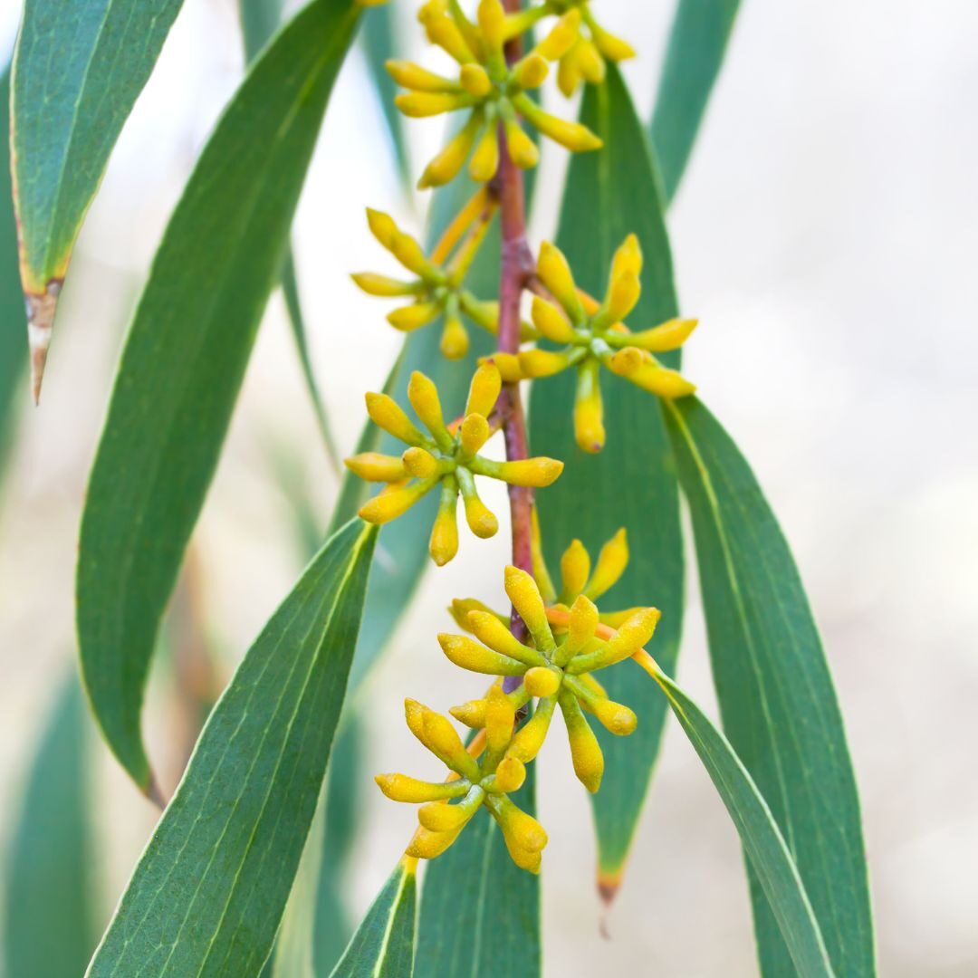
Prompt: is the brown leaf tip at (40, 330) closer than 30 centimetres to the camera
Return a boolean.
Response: True

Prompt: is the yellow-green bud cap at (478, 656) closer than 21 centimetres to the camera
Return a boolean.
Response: True

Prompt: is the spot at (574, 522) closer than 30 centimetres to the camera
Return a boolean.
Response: True

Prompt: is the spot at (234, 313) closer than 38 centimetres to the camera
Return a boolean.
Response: True

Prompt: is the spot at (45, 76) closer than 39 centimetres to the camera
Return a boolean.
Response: True

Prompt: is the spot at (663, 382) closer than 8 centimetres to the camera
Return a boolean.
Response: False

